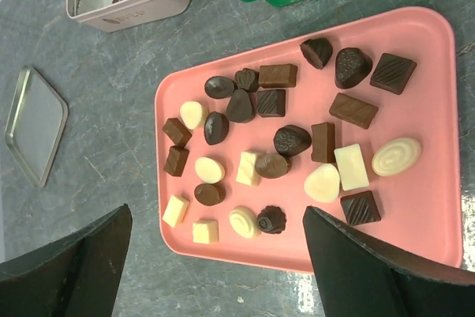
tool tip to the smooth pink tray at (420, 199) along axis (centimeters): 5.9
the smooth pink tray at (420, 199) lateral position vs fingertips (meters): 0.162 to the right
